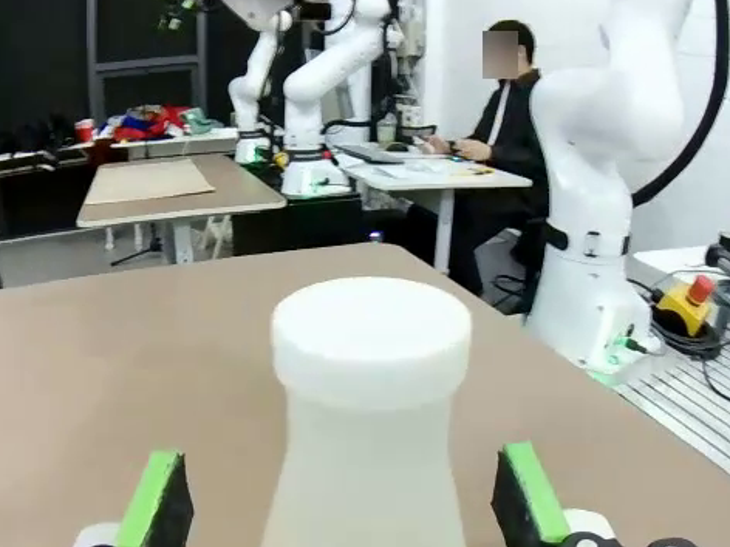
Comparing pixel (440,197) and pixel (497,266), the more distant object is pixel (497,266).
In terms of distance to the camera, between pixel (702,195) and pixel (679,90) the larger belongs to pixel (702,195).
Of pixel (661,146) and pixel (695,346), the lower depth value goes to pixel (661,146).
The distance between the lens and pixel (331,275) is 667 mm.
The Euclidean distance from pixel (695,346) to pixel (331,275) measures 566 mm.
